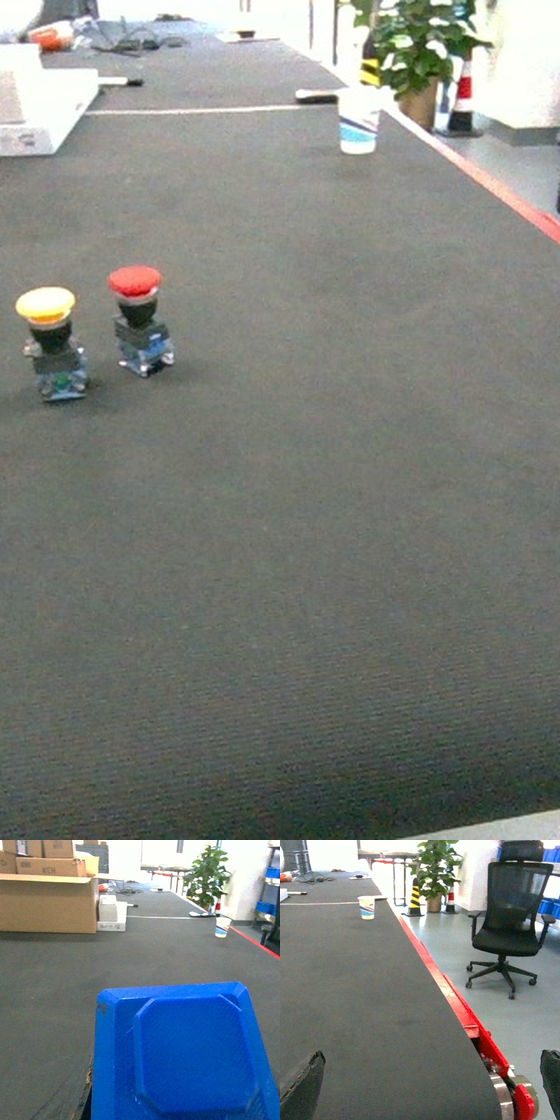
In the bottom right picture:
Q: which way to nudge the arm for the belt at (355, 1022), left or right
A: Left
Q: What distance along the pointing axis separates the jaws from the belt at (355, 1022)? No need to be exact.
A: 13 in
